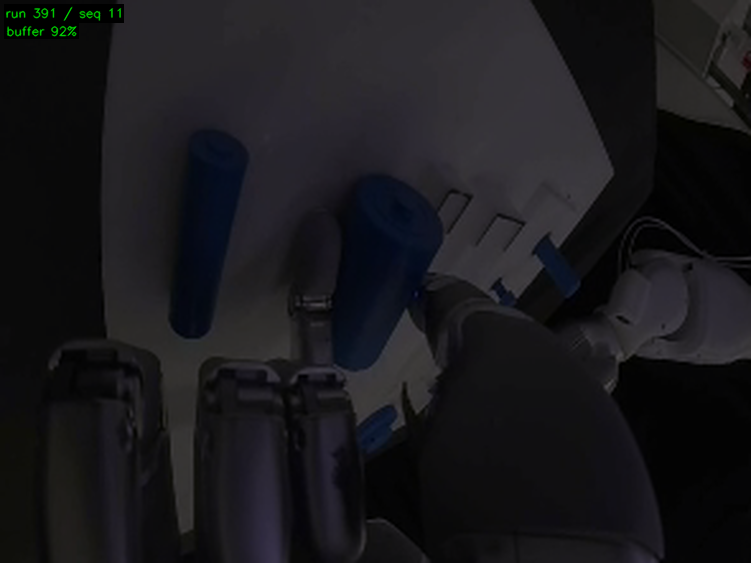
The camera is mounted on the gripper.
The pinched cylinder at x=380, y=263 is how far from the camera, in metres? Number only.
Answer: 0.102
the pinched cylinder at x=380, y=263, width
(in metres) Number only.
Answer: 0.027
